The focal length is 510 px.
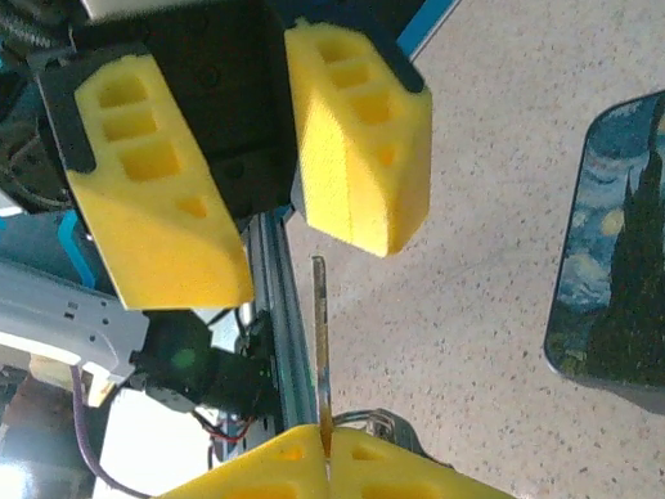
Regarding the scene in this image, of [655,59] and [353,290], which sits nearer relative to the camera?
[655,59]

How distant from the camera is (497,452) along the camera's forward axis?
293mm

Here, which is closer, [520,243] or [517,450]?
[517,450]

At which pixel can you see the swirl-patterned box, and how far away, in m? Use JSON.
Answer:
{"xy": [654, 257], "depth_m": 0.191}

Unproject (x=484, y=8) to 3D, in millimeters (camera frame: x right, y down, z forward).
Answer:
(149, -237, 504)

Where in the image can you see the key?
(320, 338)

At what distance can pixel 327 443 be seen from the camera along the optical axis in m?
0.082

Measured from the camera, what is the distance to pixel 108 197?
9.3cm

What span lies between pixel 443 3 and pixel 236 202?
54.0 cm

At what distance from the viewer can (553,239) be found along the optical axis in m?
0.324

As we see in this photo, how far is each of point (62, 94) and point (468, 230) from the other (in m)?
0.325

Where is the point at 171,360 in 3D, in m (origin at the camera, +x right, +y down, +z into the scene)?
(-0.148, 0.102, 0.455)

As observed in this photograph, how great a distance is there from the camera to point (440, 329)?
1.216 feet

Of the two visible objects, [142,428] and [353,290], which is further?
[142,428]

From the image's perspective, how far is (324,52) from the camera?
0.129 meters

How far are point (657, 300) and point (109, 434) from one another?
102.9 cm

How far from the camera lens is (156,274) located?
0.100 metres

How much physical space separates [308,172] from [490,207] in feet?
0.875

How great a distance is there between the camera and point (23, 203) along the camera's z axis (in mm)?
256
